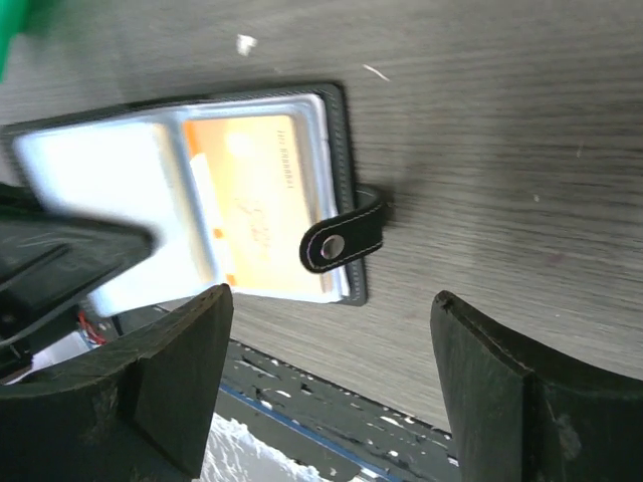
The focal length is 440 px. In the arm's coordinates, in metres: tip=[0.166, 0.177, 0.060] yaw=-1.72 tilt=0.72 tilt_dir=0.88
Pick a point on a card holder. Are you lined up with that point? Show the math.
Card holder: at (345, 236)
Spot straight below the gripper: (400, 242)
Offset right in the image: about -0.009 m
Offset up in the image: about 0.012 m
Image right, in the arm's axes = (cos(yaw), sin(yaw)) = (cos(-1.72), sin(-1.72)) = (-0.149, -0.989)
Image up, in the arm's axes = (-sin(yaw), cos(yaw)) = (0.989, -0.149)
Move = offset right * image right + offset up * image up = -0.009 * (-0.149, -0.989) + 0.012 * (0.989, -0.149) = (0.013, 0.007) m
Target = tip + move = (0.166, 0.177) + (0.013, 0.007) = (0.179, 0.184) m
Distance to move = sqrt(0.013^2 + 0.007^2) = 0.015 m
Lined up (within 0.02 m)? 0.015 < 0.02, so yes
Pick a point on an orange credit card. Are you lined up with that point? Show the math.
Orange credit card: at (247, 148)
Spot straight below the gripper: (400, 242)
Offset right in the image: about -0.070 m
Offset up in the image: about 0.032 m
Image right, in the arm's axes = (cos(yaw), sin(yaw)) = (cos(-1.72), sin(-1.72)) = (-0.149, -0.989)
Image up, in the arm's axes = (-sin(yaw), cos(yaw)) = (0.989, -0.149)
Move = offset right * image right + offset up * image up = -0.070 * (-0.149, -0.989) + 0.032 * (0.989, -0.149) = (0.042, 0.064) m
Target = tip + move = (0.166, 0.177) + (0.042, 0.064) = (0.208, 0.241) m
Distance to move = sqrt(0.042^2 + 0.064^2) = 0.077 m
Lined up (within 0.02 m)? 0.077 >= 0.02, so no
